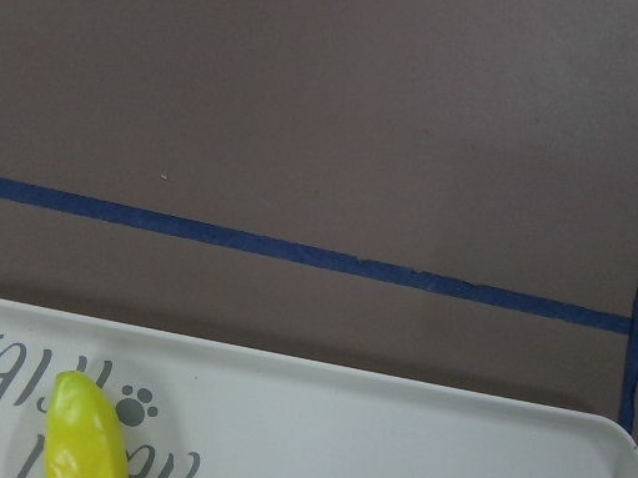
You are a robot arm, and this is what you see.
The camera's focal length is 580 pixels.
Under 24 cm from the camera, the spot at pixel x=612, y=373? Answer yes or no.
no
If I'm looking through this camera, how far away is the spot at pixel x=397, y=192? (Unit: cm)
Around 31.5 cm.
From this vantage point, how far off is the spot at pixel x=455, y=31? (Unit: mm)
About 333 mm.
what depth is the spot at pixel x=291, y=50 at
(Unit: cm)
I'd say 31.4 cm.
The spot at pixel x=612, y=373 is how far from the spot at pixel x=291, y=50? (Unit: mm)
roughly 250 mm
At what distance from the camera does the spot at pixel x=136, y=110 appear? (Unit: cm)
The camera is 29.4 cm from the spot at pixel x=136, y=110.
